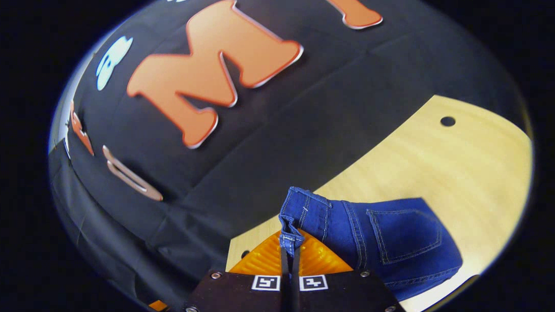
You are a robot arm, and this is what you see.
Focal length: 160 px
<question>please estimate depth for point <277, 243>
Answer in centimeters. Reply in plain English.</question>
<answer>The camera is separated from point <277, 243> by 9.8 cm.</answer>
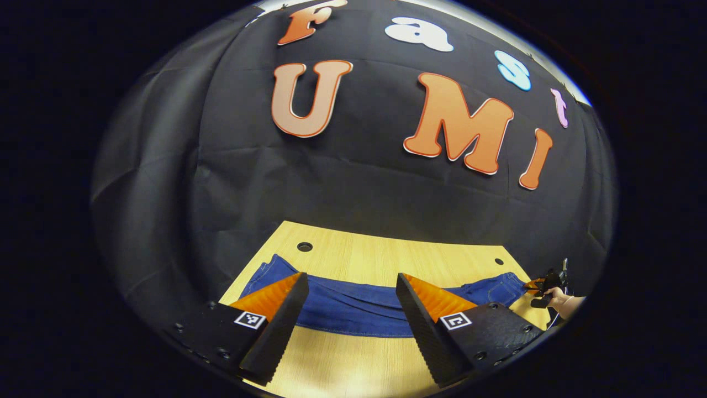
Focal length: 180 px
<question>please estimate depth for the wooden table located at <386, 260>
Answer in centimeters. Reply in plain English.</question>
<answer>The camera is separated from the wooden table located at <386, 260> by 63.4 cm.</answer>
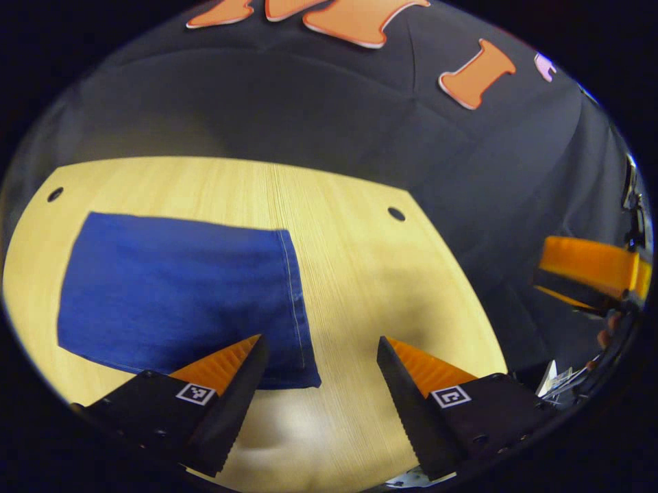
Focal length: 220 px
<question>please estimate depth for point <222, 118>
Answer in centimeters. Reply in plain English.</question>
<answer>The camera is separated from point <222, 118> by 30.2 cm.</answer>
